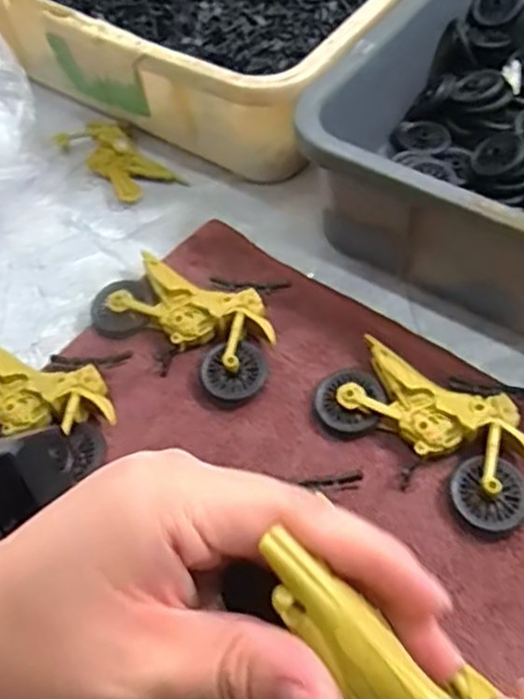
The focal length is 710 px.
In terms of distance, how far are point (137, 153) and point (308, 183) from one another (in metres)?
0.13

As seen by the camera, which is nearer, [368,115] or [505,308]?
[505,308]

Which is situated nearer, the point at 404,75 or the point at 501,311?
the point at 501,311

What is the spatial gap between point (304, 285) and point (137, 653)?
302 millimetres

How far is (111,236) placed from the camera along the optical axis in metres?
0.49

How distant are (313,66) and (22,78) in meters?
0.21

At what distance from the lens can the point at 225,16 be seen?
0.56 m

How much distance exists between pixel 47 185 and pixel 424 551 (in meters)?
0.36

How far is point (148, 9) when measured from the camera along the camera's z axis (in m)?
0.57

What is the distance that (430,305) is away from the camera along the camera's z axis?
441mm

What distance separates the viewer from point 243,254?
0.46 metres

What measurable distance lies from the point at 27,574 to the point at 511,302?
317 mm

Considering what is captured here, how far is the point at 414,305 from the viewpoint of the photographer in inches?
17.42

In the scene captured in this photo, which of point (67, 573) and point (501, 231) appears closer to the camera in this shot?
point (67, 573)

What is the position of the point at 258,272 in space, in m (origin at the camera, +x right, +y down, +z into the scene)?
(-0.002, -0.049, 0.451)

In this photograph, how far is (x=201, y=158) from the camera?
52.5 centimetres

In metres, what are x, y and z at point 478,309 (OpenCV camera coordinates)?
(0.132, -0.025, 0.434)

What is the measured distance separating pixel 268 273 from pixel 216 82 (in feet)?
0.41

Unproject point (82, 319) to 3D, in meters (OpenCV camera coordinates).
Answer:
(-0.113, -0.020, 0.447)

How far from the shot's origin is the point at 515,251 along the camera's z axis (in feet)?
1.23

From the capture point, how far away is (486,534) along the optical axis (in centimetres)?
35.3

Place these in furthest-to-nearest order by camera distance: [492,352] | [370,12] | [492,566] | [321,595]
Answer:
[370,12] → [492,352] → [492,566] → [321,595]

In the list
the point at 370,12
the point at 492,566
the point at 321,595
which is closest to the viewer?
the point at 321,595
